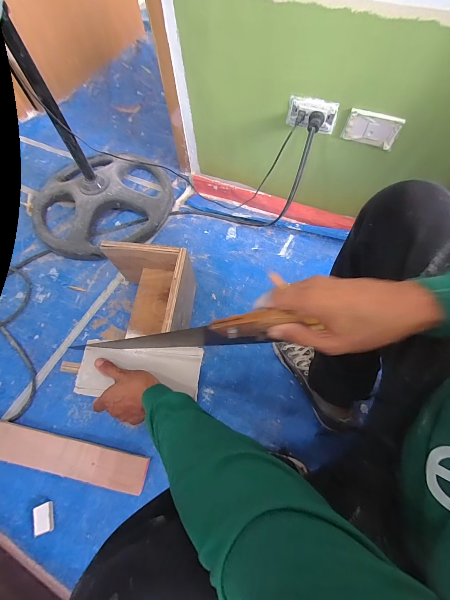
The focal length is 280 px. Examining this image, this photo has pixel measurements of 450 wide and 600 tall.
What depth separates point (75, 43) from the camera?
123.5 cm

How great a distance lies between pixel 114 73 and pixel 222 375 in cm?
146.4

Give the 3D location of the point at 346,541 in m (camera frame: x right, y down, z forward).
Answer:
(0.077, 0.153, 0.177)

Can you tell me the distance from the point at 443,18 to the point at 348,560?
0.766 meters

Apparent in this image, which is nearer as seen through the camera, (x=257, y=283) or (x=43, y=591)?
(x=43, y=591)

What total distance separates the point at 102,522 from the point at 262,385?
1.482ft

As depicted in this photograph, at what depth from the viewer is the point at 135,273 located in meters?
0.758

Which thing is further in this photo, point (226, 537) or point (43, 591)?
point (43, 591)

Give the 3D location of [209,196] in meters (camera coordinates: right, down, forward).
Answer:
(-0.056, -0.372, 0.993)

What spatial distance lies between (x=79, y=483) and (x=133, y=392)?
35.1cm

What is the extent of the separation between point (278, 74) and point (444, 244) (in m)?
0.554

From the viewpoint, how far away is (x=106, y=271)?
86.1cm

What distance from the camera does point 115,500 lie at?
60.9 centimetres

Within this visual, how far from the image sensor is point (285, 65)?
624 millimetres

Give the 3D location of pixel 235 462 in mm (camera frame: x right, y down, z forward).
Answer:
(9, 149, 255)

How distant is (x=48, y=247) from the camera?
877mm

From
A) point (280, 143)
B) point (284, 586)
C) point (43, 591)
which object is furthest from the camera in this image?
point (280, 143)

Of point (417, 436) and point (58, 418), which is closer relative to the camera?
point (417, 436)

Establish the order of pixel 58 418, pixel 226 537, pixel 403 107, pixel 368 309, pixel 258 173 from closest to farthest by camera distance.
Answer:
pixel 226 537 < pixel 368 309 < pixel 403 107 < pixel 58 418 < pixel 258 173

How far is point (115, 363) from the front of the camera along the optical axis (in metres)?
0.535

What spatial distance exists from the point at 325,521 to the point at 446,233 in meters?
0.382

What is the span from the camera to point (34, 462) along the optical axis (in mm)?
628

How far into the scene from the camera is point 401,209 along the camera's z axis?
38.8cm
